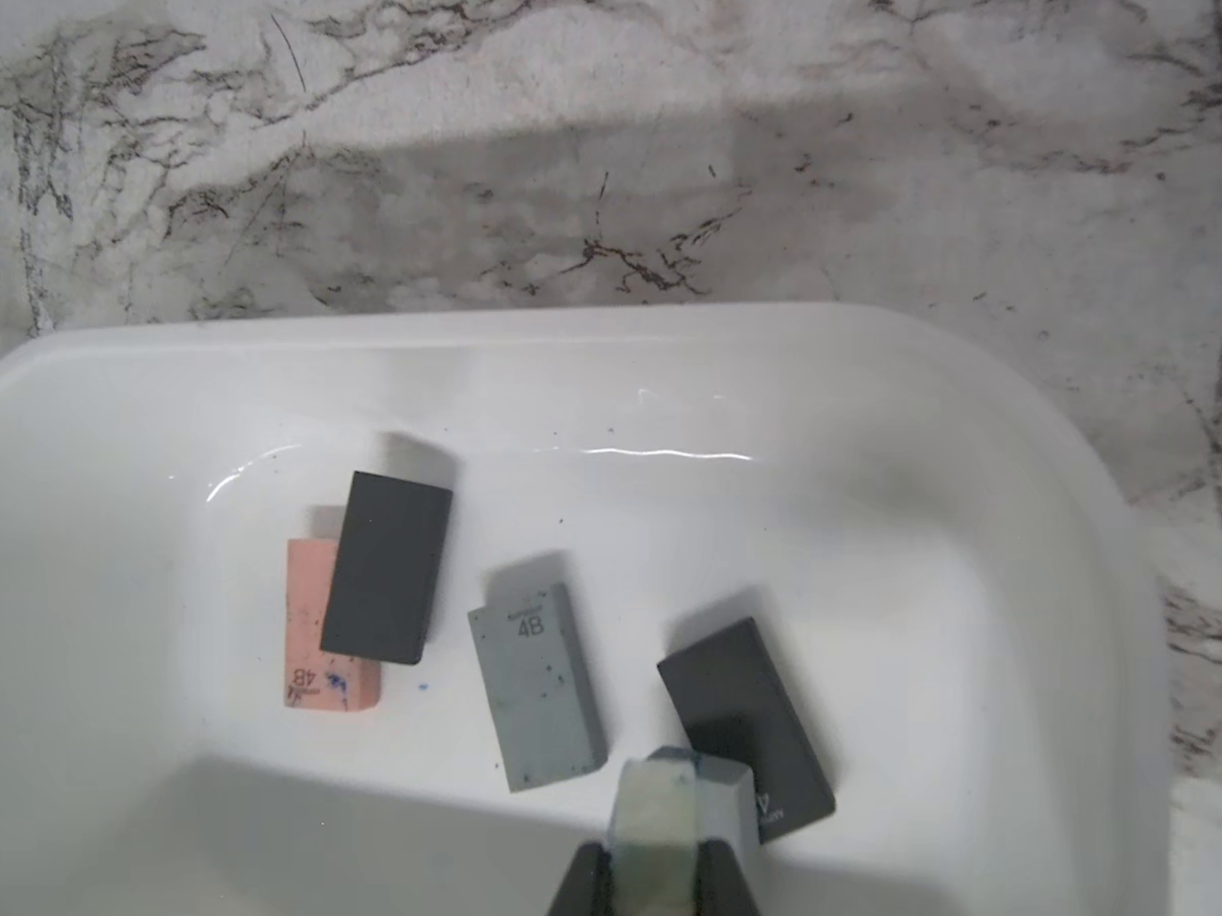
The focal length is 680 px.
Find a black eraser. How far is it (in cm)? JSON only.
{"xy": [394, 512], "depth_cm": 17.6}
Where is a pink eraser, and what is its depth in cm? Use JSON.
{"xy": [327, 681], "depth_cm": 18.8}
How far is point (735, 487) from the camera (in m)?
0.167
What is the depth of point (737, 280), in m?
0.175
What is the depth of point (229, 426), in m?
0.187
